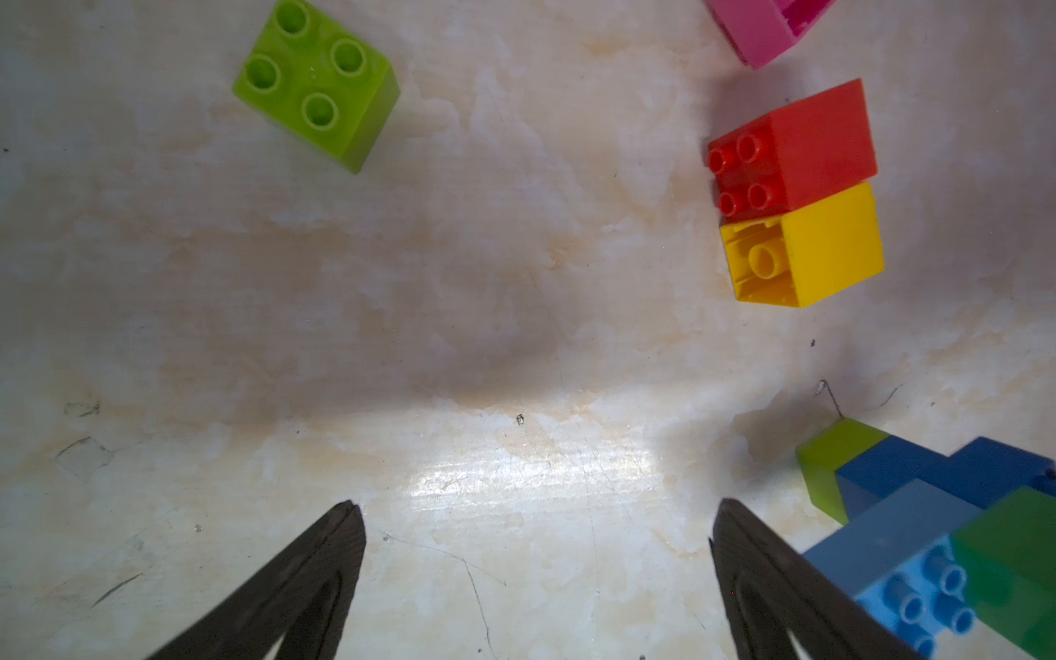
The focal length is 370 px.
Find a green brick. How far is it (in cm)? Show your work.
Position in the image: (317, 81)
Edges: (290, 129), (351, 34)
Size in the image = √((351 − 290)² + (129 − 34)²) = 113 px
Real size ≈ 3.0 cm
Depth = focal length × real size / size in the image = 370 × 3.0 / 113 = 9.8 cm
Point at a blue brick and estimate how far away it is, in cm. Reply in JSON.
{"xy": [892, 463], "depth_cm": 14.7}
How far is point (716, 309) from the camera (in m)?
0.159
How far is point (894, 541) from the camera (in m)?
0.121
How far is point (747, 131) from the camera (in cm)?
13.0
